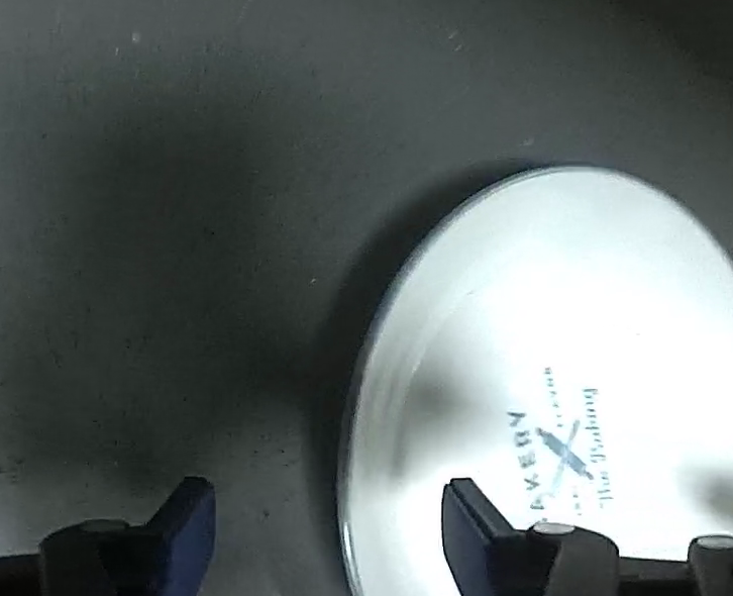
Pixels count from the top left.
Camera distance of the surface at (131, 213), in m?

Roughly 0.177 m.

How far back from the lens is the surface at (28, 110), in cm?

Looks like 16.8 cm.

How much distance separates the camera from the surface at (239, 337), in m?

0.185 m.

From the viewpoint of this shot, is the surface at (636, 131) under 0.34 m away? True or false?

True

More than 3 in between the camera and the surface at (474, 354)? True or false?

True

